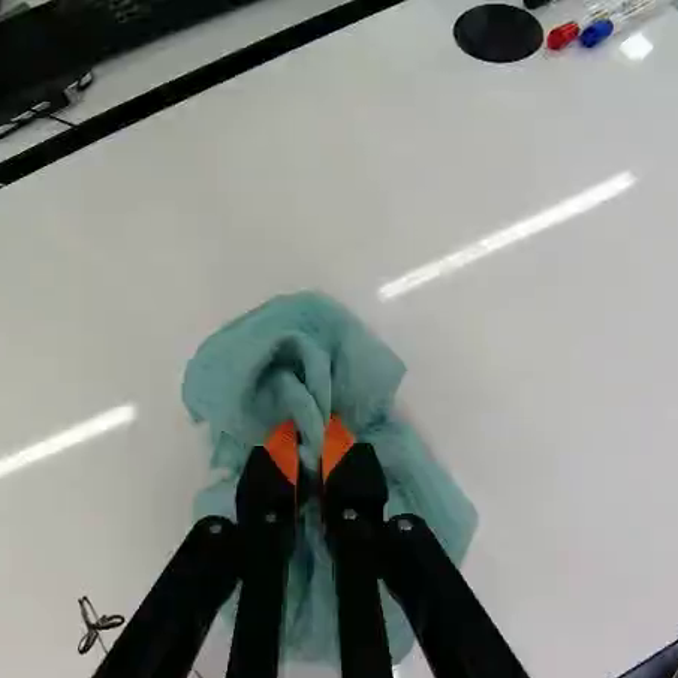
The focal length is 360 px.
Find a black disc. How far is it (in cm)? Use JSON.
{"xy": [494, 33], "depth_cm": 36.0}
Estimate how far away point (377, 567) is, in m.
0.11
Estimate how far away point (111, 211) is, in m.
0.35
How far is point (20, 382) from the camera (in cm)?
30.6
